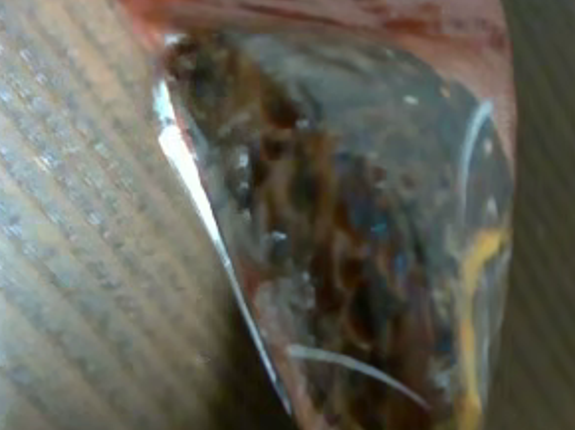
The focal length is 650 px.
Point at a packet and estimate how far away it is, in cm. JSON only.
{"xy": [336, 88], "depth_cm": 6.8}
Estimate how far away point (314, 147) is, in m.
0.066
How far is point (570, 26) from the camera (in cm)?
10.4
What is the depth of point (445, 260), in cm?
6.7
